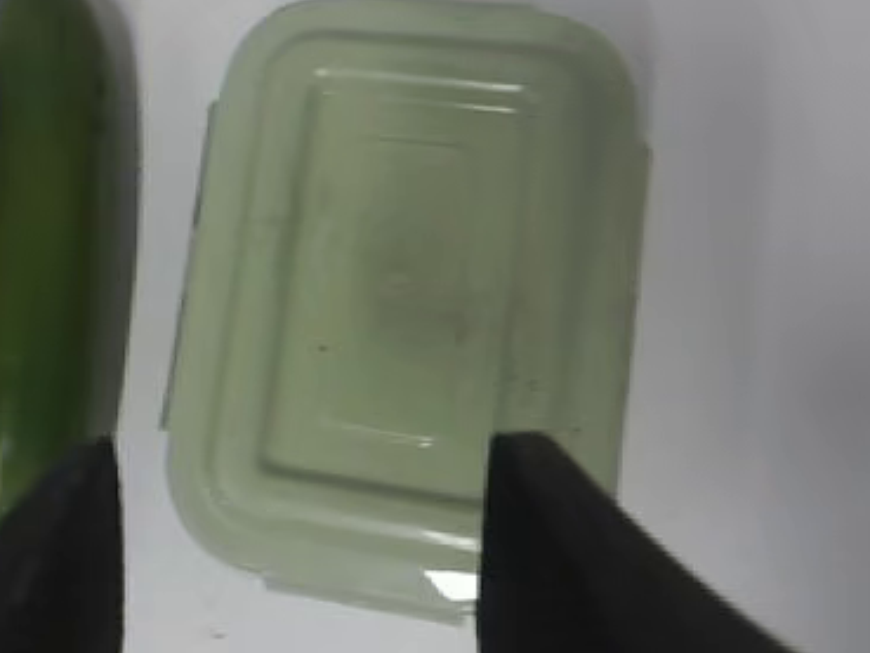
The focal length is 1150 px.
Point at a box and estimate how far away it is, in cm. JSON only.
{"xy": [406, 298], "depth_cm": 26.8}
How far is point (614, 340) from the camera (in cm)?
26.3
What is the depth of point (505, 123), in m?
0.270
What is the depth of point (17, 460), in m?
0.302
